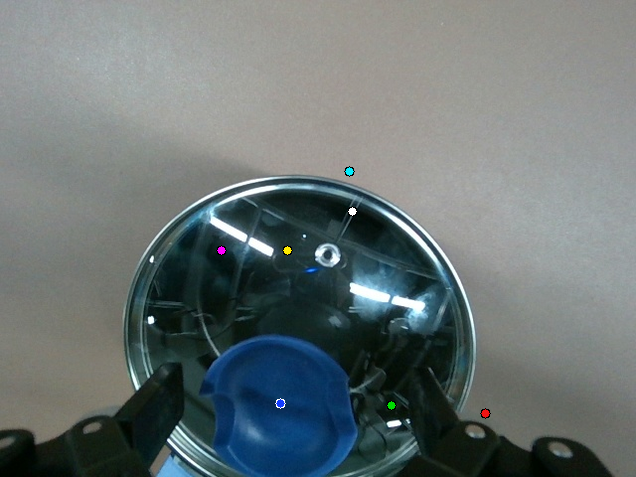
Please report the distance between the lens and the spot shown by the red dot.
Depth: 27.5 cm.
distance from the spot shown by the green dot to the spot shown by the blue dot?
About 7.9 cm.
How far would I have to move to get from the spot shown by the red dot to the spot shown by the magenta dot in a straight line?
Somewhere around 22.2 cm.
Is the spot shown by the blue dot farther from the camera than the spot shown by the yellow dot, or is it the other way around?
The spot shown by the yellow dot, by depth.
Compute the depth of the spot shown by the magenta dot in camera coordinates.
That's 19.1 cm.
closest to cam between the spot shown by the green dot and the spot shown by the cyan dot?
The spot shown by the green dot is in front.
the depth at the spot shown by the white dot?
About 18.1 cm from the camera.
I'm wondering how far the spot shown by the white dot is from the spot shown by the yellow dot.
Approximately 3.7 cm.
